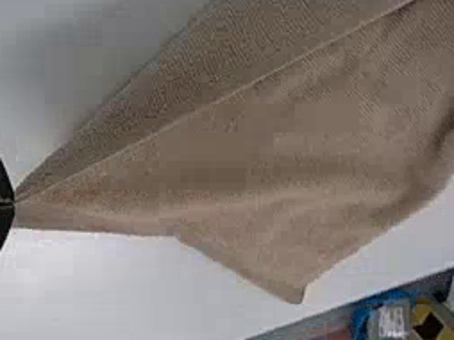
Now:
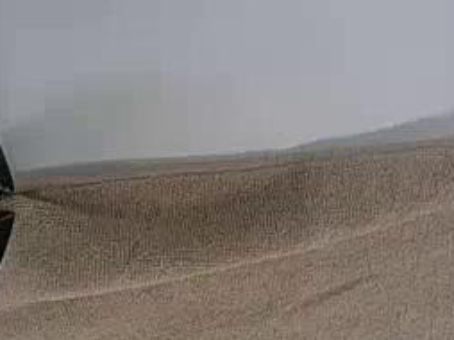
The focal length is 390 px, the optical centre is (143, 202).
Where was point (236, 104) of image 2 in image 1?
out of view
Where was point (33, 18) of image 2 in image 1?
out of view
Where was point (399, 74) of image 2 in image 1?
out of view
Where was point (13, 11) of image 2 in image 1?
out of view
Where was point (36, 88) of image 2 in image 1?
out of view
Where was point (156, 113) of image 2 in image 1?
out of view
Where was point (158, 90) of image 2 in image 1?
out of view
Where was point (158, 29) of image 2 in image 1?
out of view
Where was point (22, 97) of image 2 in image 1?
out of view
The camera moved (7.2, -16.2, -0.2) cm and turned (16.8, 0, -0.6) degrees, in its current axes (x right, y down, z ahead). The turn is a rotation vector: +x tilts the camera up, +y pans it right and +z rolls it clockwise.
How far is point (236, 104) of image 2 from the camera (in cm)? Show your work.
Match in image 1: out of view, so can't triangulate
Depth ≈ 21.7 cm
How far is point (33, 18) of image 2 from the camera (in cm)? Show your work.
Match in image 1: out of view, so can't triangulate
Depth ≈ 18.9 cm
